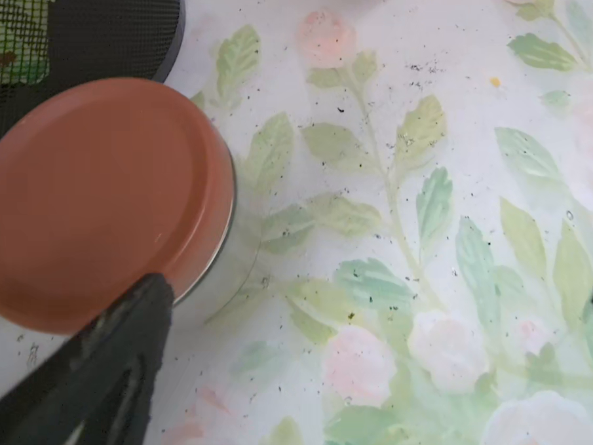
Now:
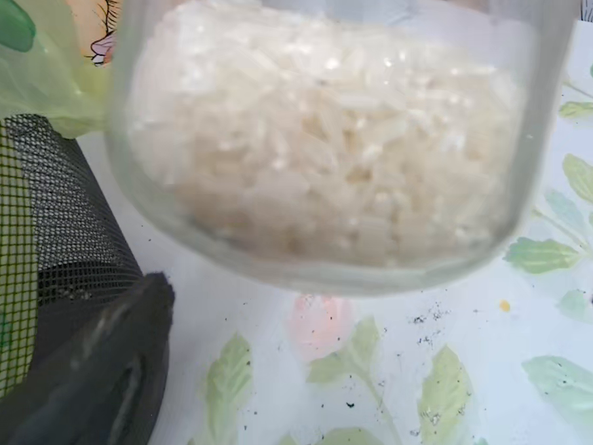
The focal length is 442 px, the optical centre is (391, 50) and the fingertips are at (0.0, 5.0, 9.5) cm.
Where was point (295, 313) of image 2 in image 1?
[304, 26]
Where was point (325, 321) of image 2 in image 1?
[330, 41]
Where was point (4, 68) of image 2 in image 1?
out of view
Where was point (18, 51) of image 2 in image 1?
out of view
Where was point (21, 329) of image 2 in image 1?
out of view
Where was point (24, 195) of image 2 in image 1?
out of view
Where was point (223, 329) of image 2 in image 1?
[236, 17]
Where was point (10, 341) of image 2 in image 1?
out of view
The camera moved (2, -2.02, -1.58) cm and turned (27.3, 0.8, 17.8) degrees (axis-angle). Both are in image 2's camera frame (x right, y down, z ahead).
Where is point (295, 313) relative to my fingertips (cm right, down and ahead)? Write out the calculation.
Same point in image 1: (304, 26)
Lens distortion: small, but non-square pixels can throw off triangulation
Estimated depth ≈ 30.2 cm
Right of the camera ≈ -6.6 cm
Down from the camera ≈ 16.9 cm
From the fingertips = (right, down, depth) - fingertips = (-6.6, 16.9, 30.2) - (0.0, 5.0, 9.5) = (-6.6, 11.9, 20.7) cm
Would closing now pinch that exact spot? no
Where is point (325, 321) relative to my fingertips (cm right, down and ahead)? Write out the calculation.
Same point in image 1: (330, 41)
Lens distortion: small, but non-square pixels can throw off triangulation
Estimated depth ≈ 29.5 cm
Right of the camera ≈ -4.4 cm
Down from the camera ≈ 17.0 cm
From the fingertips = (right, down, depth) - fingertips = (-4.4, 17.0, 29.5) - (0.0, 5.0, 9.5) = (-4.4, 12.0, 20.0) cm
Would closing now pinch that exact spot? no
